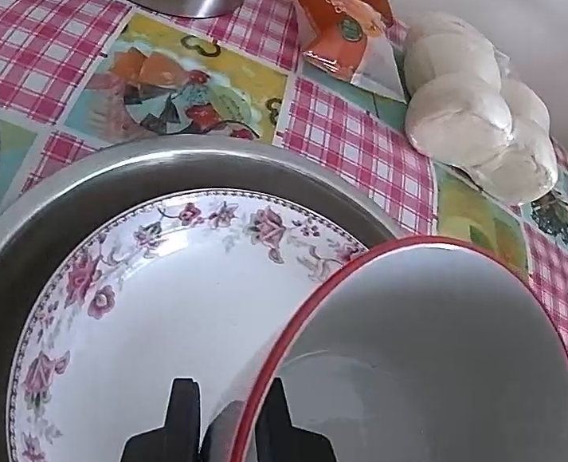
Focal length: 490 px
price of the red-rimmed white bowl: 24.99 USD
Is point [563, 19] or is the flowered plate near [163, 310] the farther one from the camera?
Point [563, 19].
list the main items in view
plate, metal tray, red-rimmed bowl, orange packet, white bundle, tablecloth
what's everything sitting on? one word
tablecloth
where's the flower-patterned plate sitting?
It's in the round metal tray.
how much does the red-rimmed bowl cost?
24.99 USD
